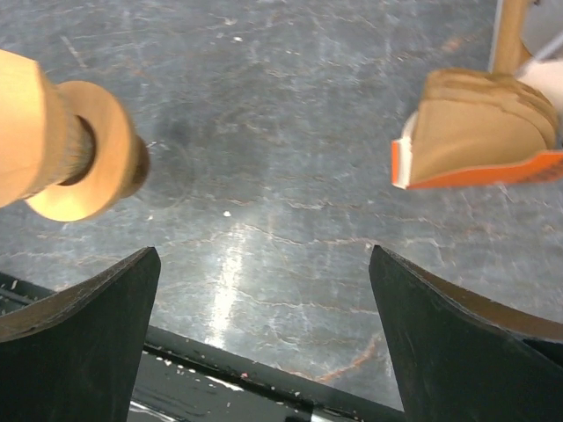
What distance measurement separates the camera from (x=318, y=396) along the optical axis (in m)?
0.400

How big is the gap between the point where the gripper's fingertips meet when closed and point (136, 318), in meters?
0.051

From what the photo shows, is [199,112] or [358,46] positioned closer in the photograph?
[358,46]

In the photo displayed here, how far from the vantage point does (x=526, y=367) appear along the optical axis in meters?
0.062

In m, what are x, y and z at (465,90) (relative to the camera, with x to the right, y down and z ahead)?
(0.133, -0.087, 0.276)

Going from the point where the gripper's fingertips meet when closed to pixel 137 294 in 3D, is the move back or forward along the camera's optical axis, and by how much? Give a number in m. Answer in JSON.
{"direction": "back", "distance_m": 0.026}

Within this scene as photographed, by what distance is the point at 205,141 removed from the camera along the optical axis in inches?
17.37

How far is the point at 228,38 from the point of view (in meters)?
0.442

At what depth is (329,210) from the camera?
404mm

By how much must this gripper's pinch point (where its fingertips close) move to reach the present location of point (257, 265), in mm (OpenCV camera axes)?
(-20, 43, 270)

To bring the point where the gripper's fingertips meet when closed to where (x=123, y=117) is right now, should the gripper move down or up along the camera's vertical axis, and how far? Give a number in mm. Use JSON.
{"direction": "up", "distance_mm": 94}

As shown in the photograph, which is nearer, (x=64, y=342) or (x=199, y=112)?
(x=64, y=342)

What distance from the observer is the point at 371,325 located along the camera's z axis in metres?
0.388

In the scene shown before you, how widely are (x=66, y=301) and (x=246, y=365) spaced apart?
0.366 meters

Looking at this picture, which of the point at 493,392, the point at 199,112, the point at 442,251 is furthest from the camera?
the point at 199,112

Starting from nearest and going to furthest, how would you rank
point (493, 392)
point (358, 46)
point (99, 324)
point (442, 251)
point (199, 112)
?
point (493, 392)
point (99, 324)
point (442, 251)
point (358, 46)
point (199, 112)

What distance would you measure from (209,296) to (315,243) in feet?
0.445

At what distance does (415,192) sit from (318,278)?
132 millimetres

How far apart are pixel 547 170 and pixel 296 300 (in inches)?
9.99

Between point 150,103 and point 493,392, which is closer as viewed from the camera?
point 493,392

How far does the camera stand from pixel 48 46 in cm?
50.4

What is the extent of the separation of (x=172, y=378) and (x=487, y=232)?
37.3cm

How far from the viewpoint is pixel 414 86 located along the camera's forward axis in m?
0.391

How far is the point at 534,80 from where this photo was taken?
0.269 metres

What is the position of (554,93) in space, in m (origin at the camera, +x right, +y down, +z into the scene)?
(0.191, -0.082, 0.270)

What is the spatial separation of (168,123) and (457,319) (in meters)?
0.430

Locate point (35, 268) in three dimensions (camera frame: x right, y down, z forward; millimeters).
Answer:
(-328, 77, 490)
